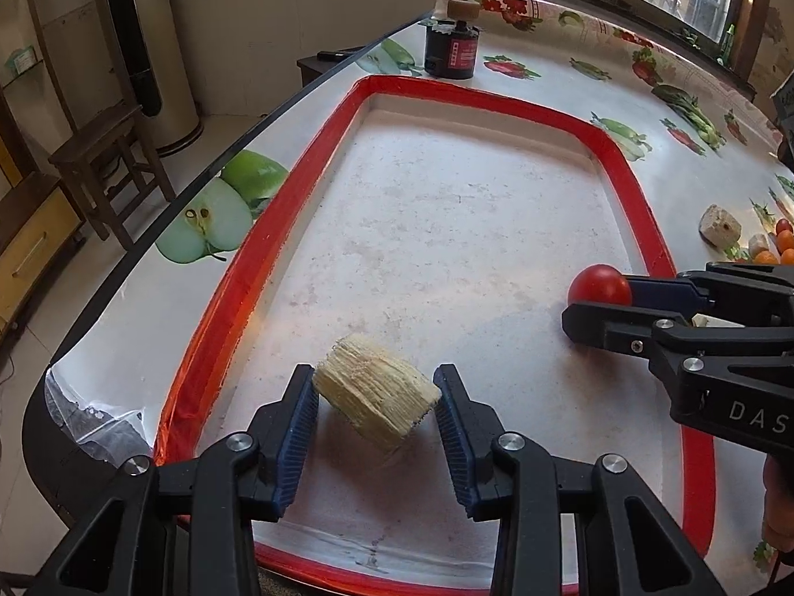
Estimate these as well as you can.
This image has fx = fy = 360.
Would the camera flash's light be weaker by the time it reached the cork lid than at the pale corn-like chunk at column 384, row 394? -> yes
Towing the cork lid and the tomato at column 599, row 282 away from the lens together, is the tomato at column 599, row 282 the trailing one? -> yes
If the cork lid were shoved straight away from the tomato at column 599, row 282, which way would it slide in the camera's view, right or left? -> left
To look directly at the red-rimmed tray at column 201, row 376, should a person sharing the camera's viewpoint turn right or left? -> left
To blur out the part of the red-rimmed tray at column 201, row 376 for privacy, which half of the image can stay sharp, left or right? -> right
If the robot visits the tomato at column 599, row 282 first and then the cork lid, which way does it travel between them, right or left? -> left
